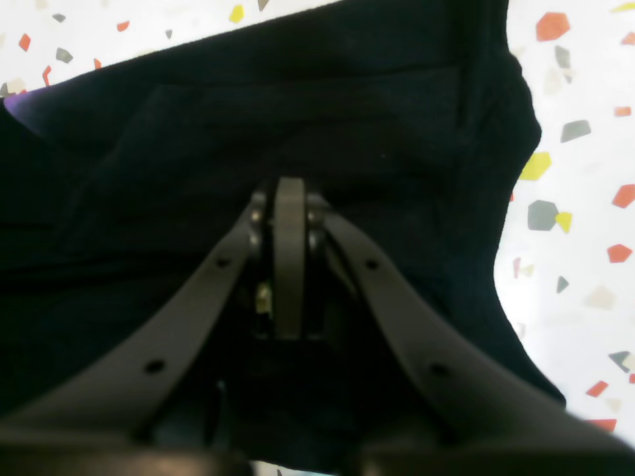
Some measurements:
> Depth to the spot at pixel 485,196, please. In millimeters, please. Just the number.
161
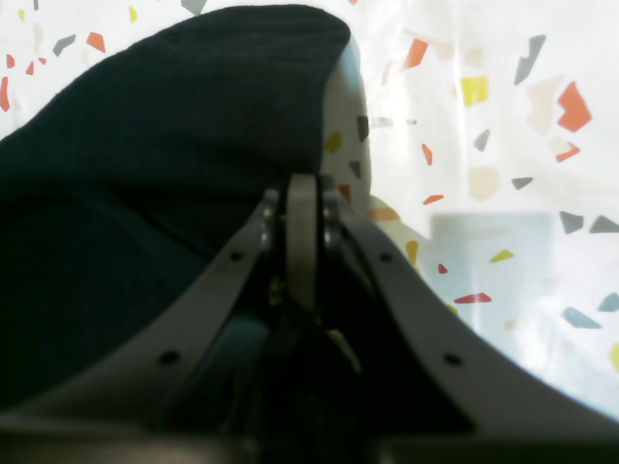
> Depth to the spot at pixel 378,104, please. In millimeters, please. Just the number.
144
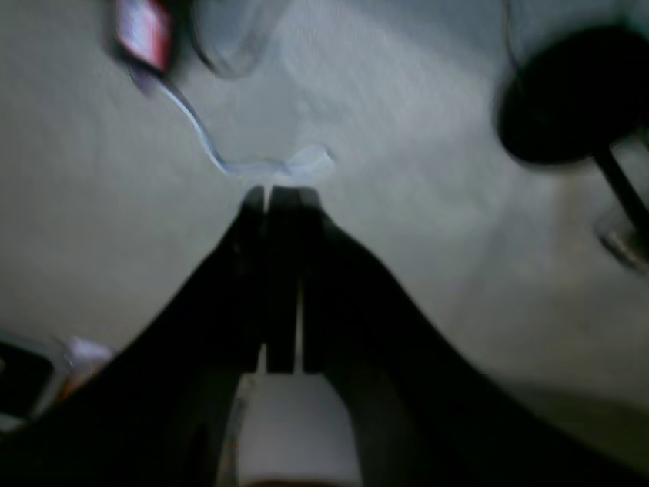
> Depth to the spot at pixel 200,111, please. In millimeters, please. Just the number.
314
